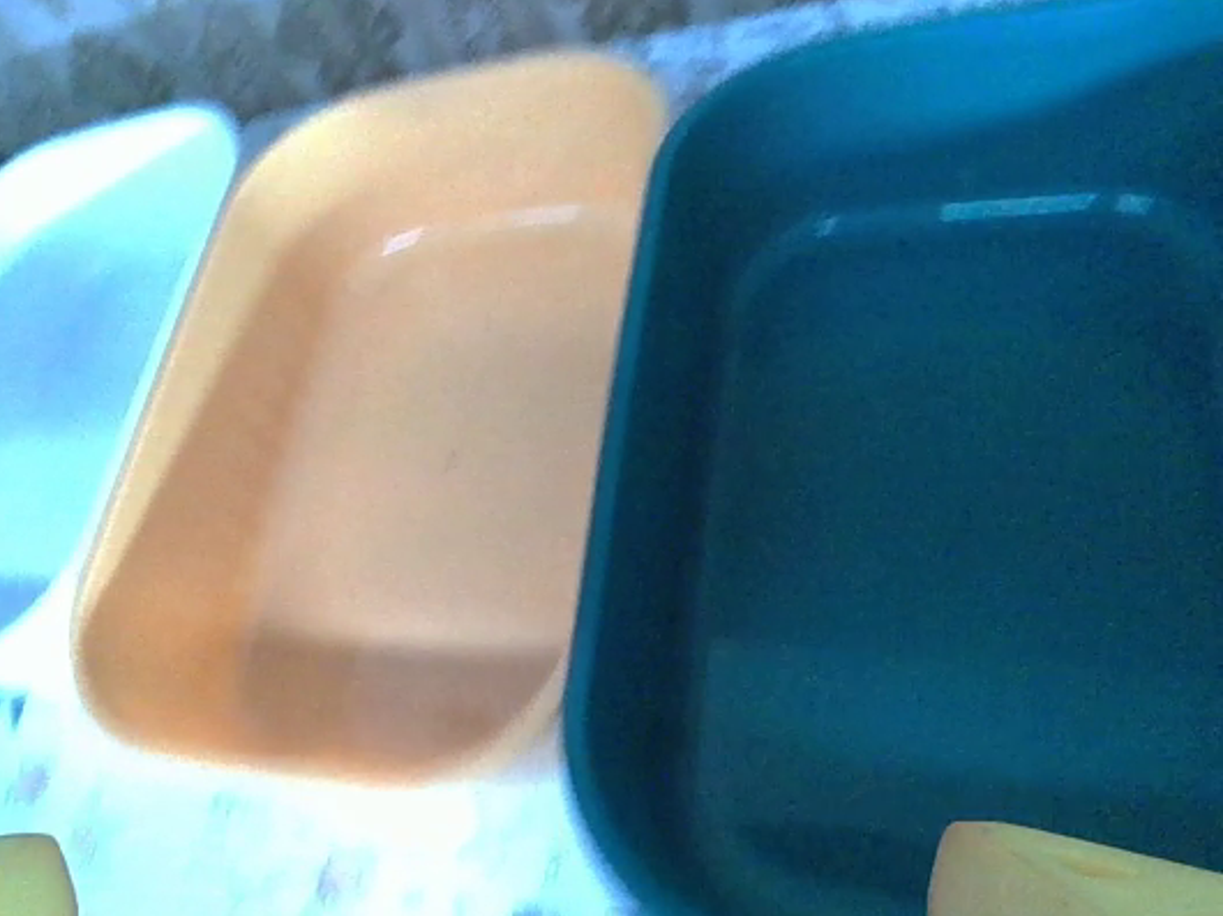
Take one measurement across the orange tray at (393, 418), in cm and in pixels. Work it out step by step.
Physical size ≈ 24.1 cm
Opposite edges: (298, 772), (422, 79)
Size in the image = sqrt((422 - 298)^2 + (772 - 79)^2) = 704 px
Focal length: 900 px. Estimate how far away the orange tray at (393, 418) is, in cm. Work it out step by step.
Depth = focal length * physical size / size in the image = 900 * 24.1 / 704 = 30.8 cm
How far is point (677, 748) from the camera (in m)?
0.237
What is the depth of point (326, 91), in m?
0.465
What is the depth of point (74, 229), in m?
0.430
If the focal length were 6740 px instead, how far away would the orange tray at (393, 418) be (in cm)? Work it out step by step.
Depth = focal length * physical size / size in the image = 6740 * 24.1 / 704 = 230.7 cm
